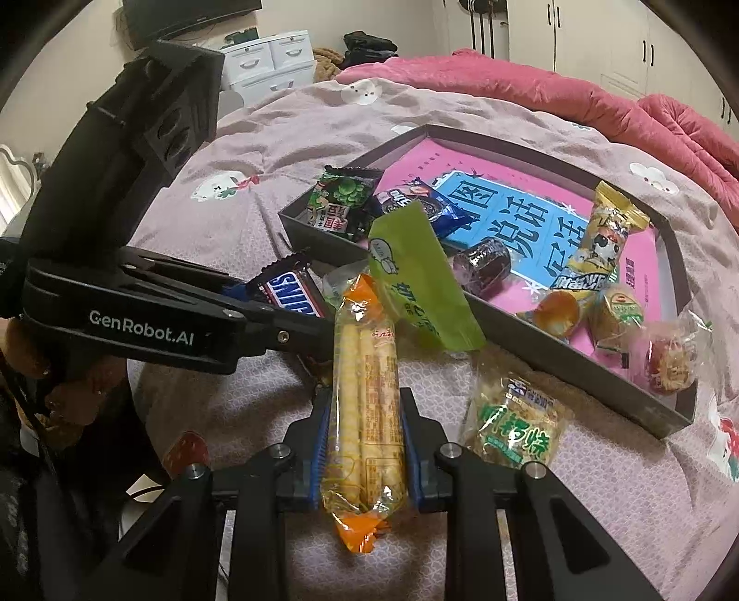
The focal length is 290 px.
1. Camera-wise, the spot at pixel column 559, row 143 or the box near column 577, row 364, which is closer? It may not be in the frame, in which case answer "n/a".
The box near column 577, row 364
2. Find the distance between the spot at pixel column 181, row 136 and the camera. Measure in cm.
~8.8 centimeters
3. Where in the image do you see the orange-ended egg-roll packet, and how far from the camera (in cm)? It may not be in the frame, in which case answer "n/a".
column 366, row 397, 9.6 centimeters
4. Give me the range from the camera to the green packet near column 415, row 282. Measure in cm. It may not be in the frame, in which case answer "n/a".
~12.5 centimeters
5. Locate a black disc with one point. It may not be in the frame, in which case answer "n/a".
n/a
